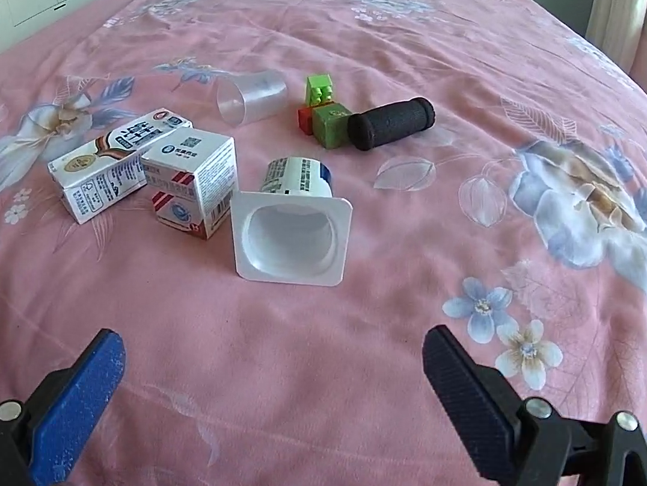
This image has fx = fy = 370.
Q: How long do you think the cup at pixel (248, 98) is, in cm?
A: 7.0 cm
